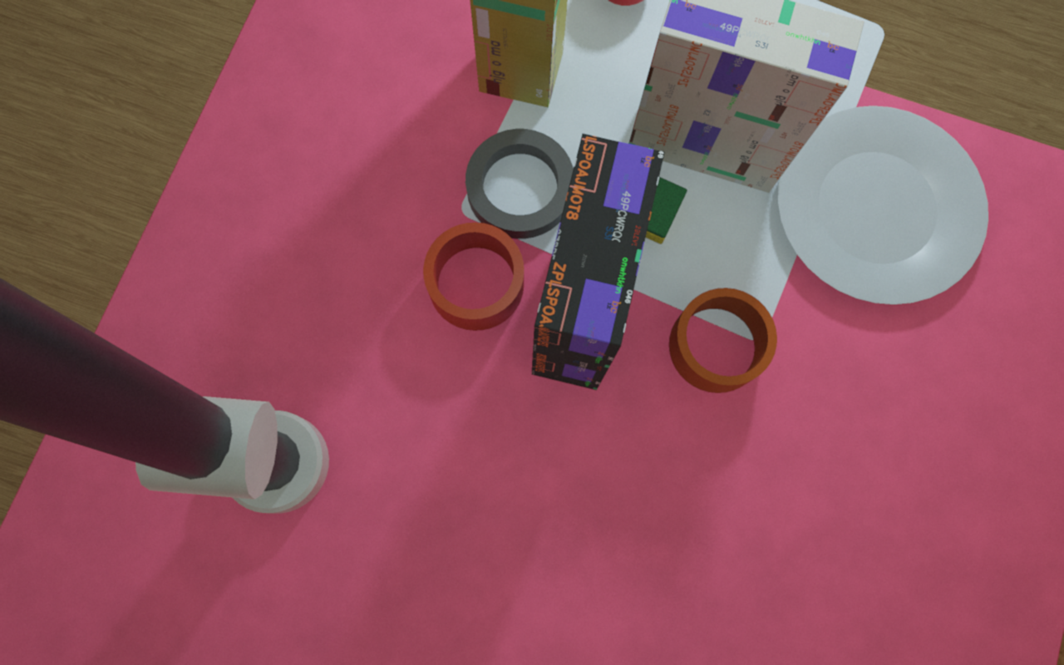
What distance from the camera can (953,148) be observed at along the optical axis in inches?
34.14

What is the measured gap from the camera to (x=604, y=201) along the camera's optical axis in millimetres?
642

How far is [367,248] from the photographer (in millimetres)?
854

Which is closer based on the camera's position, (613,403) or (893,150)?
(613,403)

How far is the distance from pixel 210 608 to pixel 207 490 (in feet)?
0.766

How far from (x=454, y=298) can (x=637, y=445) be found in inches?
9.07

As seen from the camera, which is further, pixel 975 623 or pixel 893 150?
pixel 893 150

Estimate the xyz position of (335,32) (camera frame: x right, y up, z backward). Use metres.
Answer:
(-0.211, 0.321, -0.907)

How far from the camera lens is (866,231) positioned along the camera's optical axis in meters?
0.859

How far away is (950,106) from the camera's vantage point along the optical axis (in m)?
1.803

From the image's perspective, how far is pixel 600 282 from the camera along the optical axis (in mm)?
628

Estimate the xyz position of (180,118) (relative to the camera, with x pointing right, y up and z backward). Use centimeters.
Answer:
(-73.7, 44.9, -177.8)

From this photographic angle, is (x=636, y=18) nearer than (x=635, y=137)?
No

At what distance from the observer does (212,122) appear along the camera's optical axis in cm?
88.3

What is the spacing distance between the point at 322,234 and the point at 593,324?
361mm

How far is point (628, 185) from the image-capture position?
64.5 centimetres

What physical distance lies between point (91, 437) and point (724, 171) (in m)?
0.634

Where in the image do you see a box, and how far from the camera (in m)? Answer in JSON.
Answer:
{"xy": [743, 85], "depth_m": 0.701}
